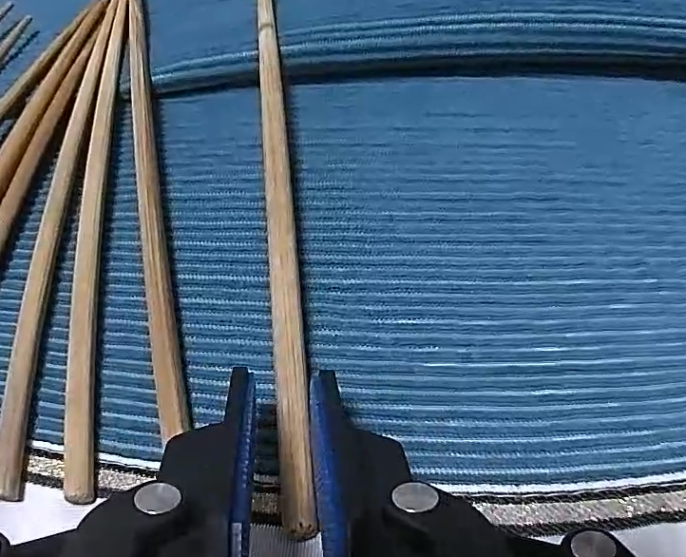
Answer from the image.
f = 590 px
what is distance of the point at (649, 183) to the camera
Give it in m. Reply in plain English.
Close to 0.171 metres.
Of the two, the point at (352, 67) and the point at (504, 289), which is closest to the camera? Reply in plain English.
The point at (504, 289) is nearer the lens.
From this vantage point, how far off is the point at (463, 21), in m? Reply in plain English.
Close to 0.198 metres.
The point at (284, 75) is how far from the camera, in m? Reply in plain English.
About 0.209 metres from the camera.
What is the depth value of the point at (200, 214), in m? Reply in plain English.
0.176 metres or so.
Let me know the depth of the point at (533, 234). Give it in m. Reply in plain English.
0.163 metres from the camera.
